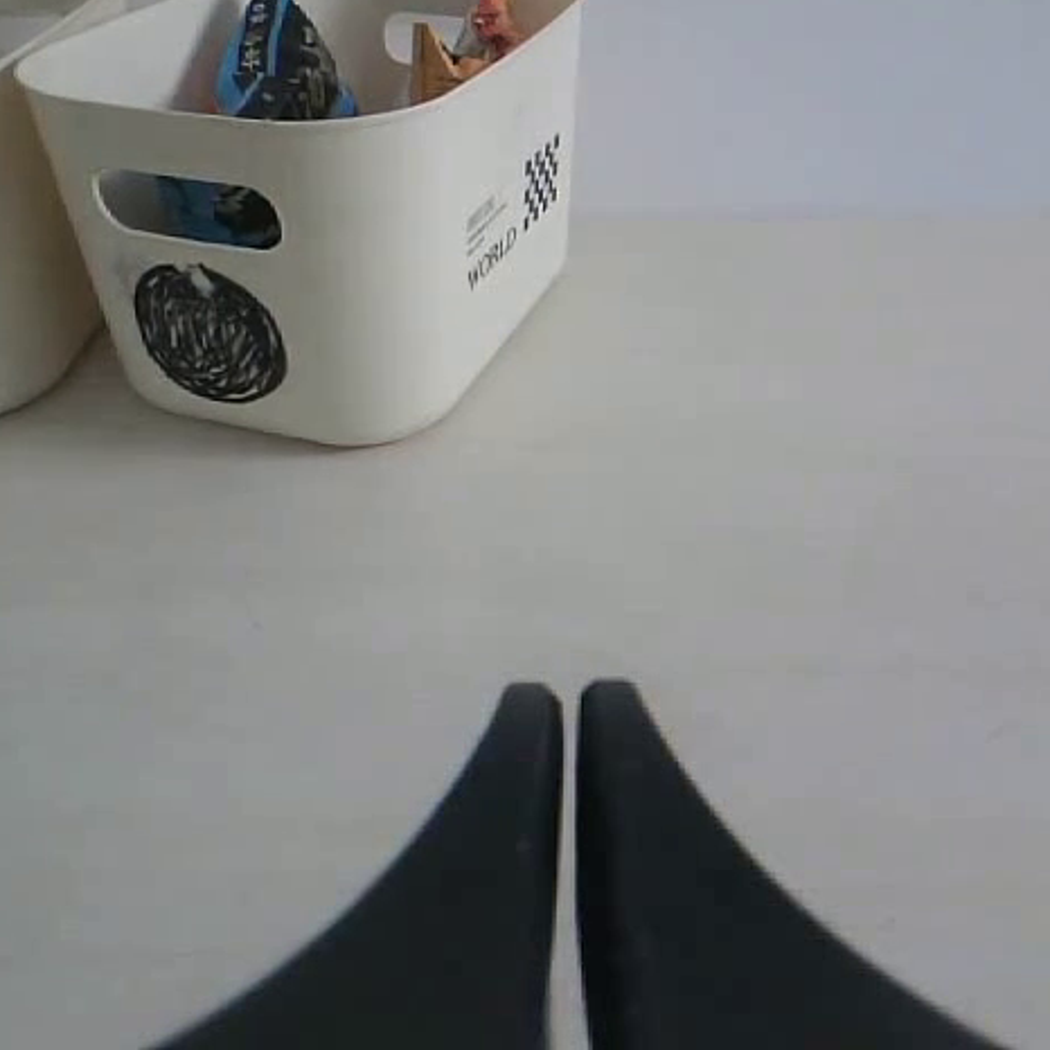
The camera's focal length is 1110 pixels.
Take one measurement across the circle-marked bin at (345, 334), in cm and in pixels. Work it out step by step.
Real size ≈ 23.0 cm
Opposite edges: (68, 207), (566, 207)
Size in the image = 566 - 68 = 498 px
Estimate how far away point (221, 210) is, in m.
0.47
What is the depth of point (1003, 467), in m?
0.46
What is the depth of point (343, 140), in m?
0.38
